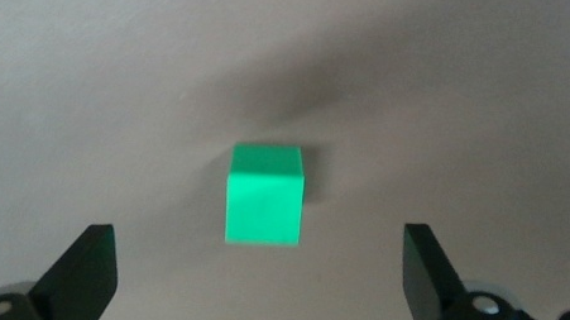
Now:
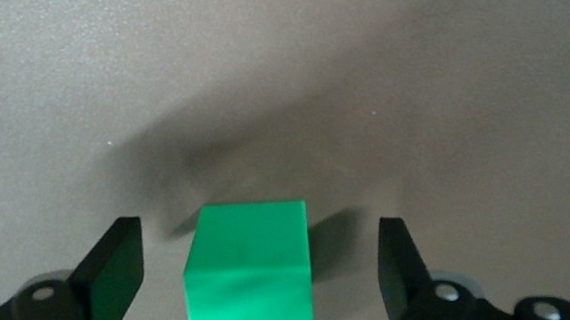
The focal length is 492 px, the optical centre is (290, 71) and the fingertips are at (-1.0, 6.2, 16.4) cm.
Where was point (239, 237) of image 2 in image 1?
[261, 164]
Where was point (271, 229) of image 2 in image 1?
[282, 162]
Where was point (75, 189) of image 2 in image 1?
[153, 126]
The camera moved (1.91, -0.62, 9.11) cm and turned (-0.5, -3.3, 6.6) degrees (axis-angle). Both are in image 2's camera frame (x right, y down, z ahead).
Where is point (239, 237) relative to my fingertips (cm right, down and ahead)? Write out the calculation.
Match in image 1: (261, 164)
Lens distortion: small
Corrected for the turn = (261, 164) rotated by (0.5, 3.3, -6.6) degrees = (300, 161)
Disparity in y = 161 - 237 = -76 px
Pixels from centre = 161 - 71 = 90 px
Depth = (focal length * move down - pixels from centre * move ahead) / disparity = (492 * (-0.62) - 90 * 9.11) / (-76) = (-305.04 - 819.9) / (-76) = -1124.94 / (-76) = 14.8 cm
Right of the camera = (x - centre x) * depth / focal length = (239 - 290) * 14.8 / 492 = -1.5 cm
Down from the camera = (y - centre y) * depth / focal length = (237 - 71) * 14.8 / 492 = 5.0 cm
Offset = (right, down, depth) - fingertips = (-1.5, 5.0, 14.8) - (-1.0, 6.2, 16.4) = (-0.5, -1.2, -1.6) cm
Would the fingertips close on that exact spot? maybe
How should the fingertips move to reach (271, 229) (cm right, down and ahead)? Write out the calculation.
Match in image 1: (282, 162)
Lens distortion: small
Corrected for the turn = (282, 162) rotated by (0.5, 3.3, -6.6) degrees = (321, 156)
Disparity in y = 156 - 229 = -73 px
Pixels from centre = 156 - 71 = 85 px
Depth = (focal length * move down - pixels from centre * move ahead) / disparity = (492 * (-0.62) - 85 * 9.11) / (-73) = (-305.04 - 774.35) / (-73) = -1079.39 / (-73) = 14.8 cm
Right of the camera = (x - centre x) * depth / focal length = (271 - 290) * 14.8 / 492 = -0.6 cm
Down from the camera = (y - centre y) * depth / focal length = (229 - 71) * 14.8 / 492 = 4.8 cm
Offset = (right, down, depth) - fingertips = (-0.6, 4.8, 14.8) - (-1.0, 6.2, 16.4) = (0.4, -1.4, -1.6) cm
Would the fingertips close on that exact spot? maybe
